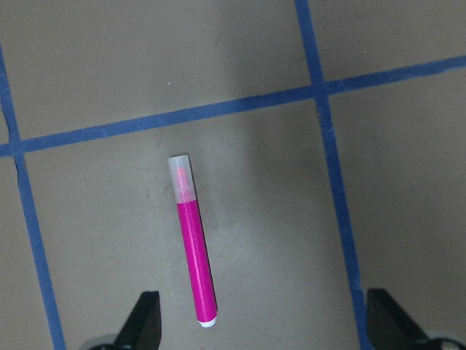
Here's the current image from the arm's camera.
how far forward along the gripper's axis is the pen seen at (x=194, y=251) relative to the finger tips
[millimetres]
95mm
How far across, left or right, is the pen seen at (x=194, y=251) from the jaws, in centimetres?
4.4cm left
